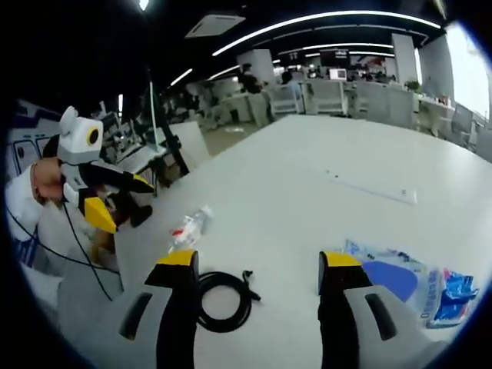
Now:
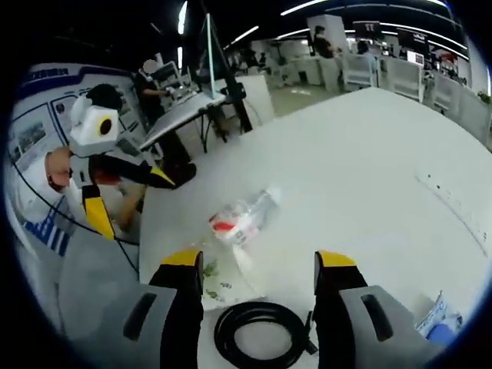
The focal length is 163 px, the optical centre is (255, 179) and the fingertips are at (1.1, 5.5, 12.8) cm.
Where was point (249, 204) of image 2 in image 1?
[191, 217]
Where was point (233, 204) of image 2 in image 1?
[182, 219]
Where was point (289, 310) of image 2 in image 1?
[231, 275]
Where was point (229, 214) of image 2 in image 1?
[180, 225]
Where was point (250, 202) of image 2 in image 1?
[192, 216]
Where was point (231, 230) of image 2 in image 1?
[182, 233]
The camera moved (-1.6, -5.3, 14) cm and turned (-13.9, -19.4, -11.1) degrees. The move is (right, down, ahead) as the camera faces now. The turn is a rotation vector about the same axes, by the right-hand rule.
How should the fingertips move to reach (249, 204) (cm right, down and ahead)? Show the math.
Same point in image 1: (191, 217)
Lens distortion: too large to triangulate
Depth by eye ≈ 22.7 cm
Right of the camera = (x - centre x) * depth / focal length = (249 - 255) * 22.7 / 163 = -0.8 cm
Down from the camera = (y - centre y) * depth / focal length = (204 - 179) * 22.7 / 163 = 3.5 cm
Offset = (right, down, depth) - fingertips = (-0.8, 3.5, 22.7) - (1.1, 5.5, 12.8) = (-1.9, -2.0, 9.9) cm
Between the fingers? no
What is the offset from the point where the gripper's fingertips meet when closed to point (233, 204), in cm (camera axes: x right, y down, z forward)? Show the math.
Same point in image 1: (182, 219)
Lens distortion: too large to triangulate
Depth by eye ≈ 23.0 cm
Right of the camera = (x - centre x) * depth / focal length = (233 - 255) * 23.0 / 163 = -3.1 cm
Down from the camera = (y - centre y) * depth / focal length = (204 - 179) * 23.0 / 163 = 3.5 cm
Offset = (right, down, depth) - fingertips = (-3.1, 3.5, 23.0) - (1.1, 5.5, 12.8) = (-4.2, -2.0, 10.2) cm
Between the fingers? no
